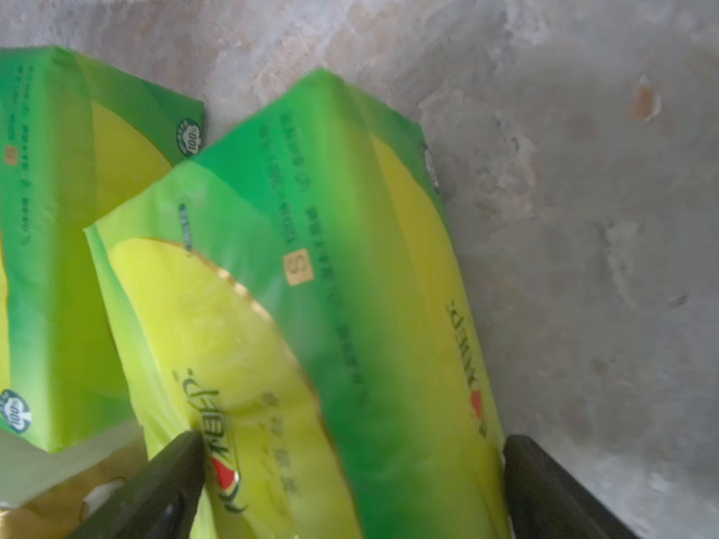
How far away along the pointing direction is the straight green pack at (x=37, y=135) from the gripper fingertips? Report lengths in centimeters. Round it. Number only. 5
sideways + vertical offset from gripper axis to the straight green pack at (x=37, y=135)
Report lengths in centimeters. Round it. 10 left / 7 up
